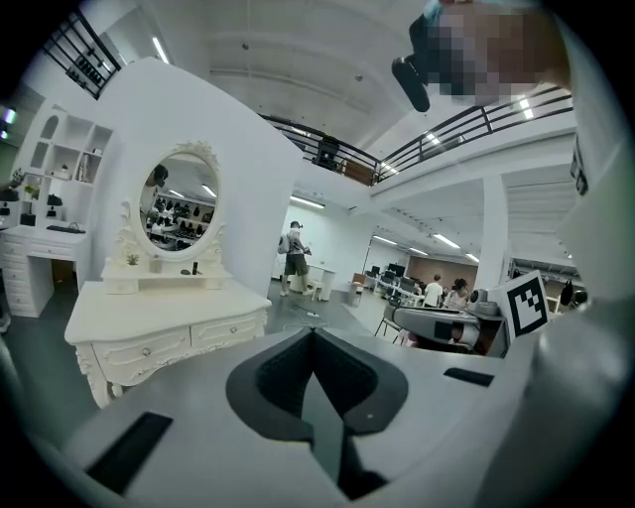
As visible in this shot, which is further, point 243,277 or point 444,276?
point 444,276

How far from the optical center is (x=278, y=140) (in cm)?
118.3

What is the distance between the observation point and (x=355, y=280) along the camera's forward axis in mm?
4387

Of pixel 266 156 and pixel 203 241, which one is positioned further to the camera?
pixel 266 156

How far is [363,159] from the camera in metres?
3.300

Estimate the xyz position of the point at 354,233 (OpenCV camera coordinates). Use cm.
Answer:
(117.0, -59.9, 433.1)

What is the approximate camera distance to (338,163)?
9.867 ft

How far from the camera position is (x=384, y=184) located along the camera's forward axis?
2.677 metres

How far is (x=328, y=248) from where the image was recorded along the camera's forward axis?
4.115 metres

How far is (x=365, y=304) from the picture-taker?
4167 millimetres

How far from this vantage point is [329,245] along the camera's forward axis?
162.31 inches

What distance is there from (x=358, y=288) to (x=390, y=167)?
332.1cm

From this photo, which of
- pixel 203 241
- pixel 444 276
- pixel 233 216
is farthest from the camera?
pixel 444 276

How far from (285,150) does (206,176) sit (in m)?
0.787

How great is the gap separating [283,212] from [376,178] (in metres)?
3.046

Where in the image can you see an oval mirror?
[183,203]

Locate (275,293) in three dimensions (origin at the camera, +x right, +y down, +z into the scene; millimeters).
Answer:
(-863, 856, 3135)

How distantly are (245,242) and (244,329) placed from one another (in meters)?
0.715
